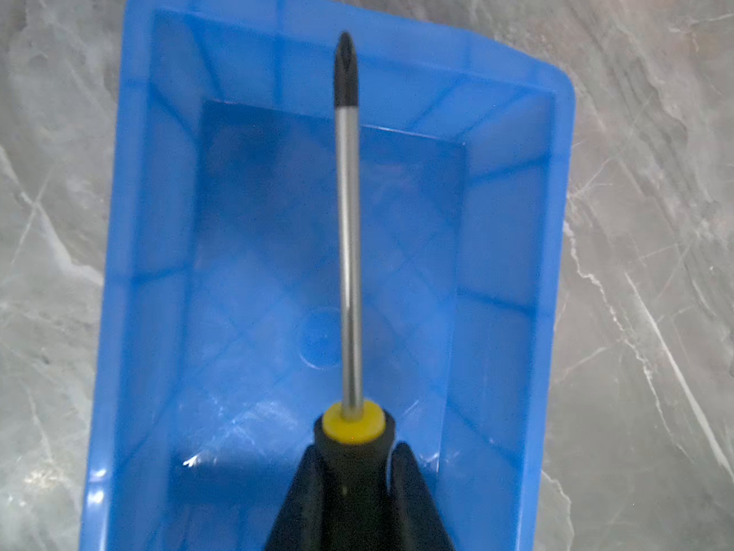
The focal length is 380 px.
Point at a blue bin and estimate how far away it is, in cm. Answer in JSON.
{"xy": [146, 258], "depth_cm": 11.1}
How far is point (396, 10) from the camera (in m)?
0.174
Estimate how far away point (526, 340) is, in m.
0.125
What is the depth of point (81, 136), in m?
0.150
